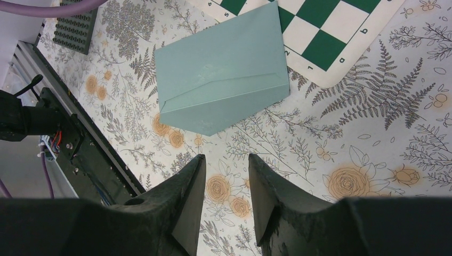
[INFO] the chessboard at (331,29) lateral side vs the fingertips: Right.
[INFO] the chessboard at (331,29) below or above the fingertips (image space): Above.
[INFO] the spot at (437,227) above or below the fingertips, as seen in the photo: Below.
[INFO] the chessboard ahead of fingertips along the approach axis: 18 centimeters.
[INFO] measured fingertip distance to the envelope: 22 centimeters.
